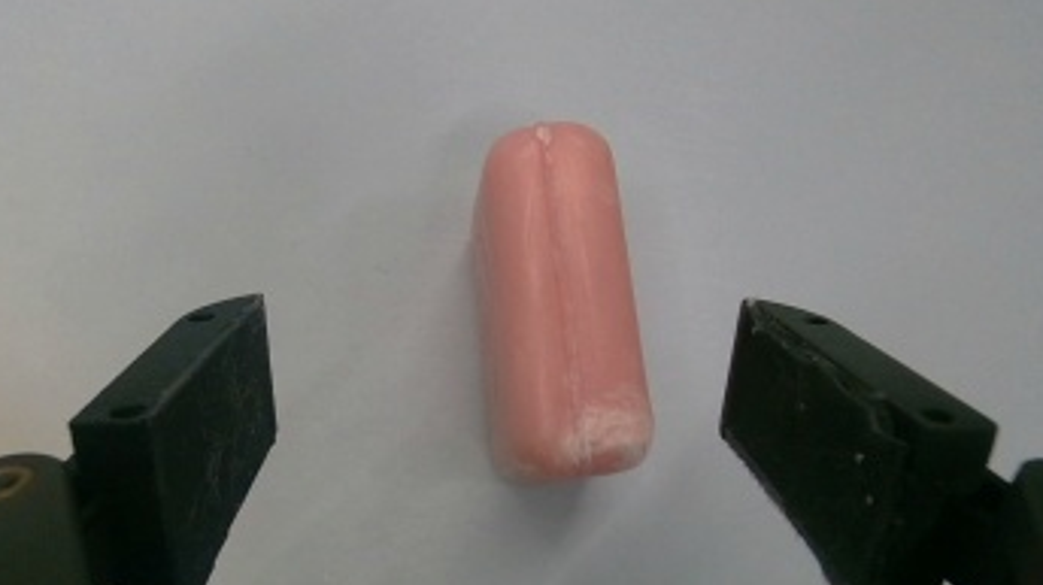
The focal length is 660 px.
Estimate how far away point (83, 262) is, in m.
0.19
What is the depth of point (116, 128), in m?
0.20
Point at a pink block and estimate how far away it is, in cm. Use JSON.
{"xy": [571, 419], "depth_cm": 12.9}
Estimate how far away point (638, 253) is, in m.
0.20
